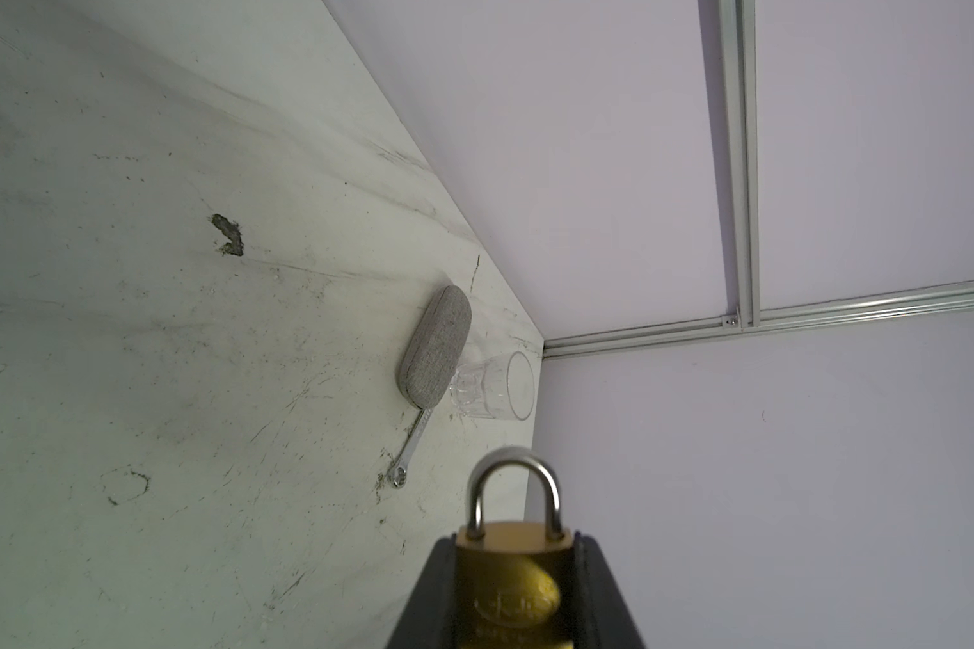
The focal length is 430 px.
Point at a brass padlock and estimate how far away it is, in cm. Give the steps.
Location: (513, 559)
Opposite edges: (457, 558), (572, 558)
Apparent span = 572 - 457 = 115 px
True span ≈ 2.0 cm
Depth = focal length × true span / apparent span = 430 × 2.0 / 115 = 7.5 cm
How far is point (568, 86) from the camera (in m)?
0.511
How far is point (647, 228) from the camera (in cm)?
66.3
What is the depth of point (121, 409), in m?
0.259
